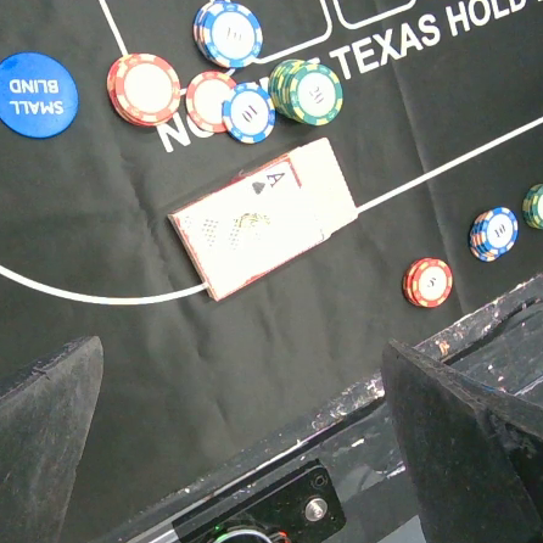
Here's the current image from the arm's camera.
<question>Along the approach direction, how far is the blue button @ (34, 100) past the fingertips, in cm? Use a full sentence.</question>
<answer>Along the tool axis, the blue button @ (34, 100) sits beyond the tool tip by 19.0 cm.</answer>
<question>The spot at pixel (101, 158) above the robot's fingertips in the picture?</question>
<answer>Yes.</answer>
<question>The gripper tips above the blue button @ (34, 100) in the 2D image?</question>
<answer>No.</answer>
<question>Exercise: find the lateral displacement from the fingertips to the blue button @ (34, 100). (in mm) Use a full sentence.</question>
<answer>The off-center distance of the blue button @ (34, 100) from the gripper centerline is 127 mm to the left.</answer>
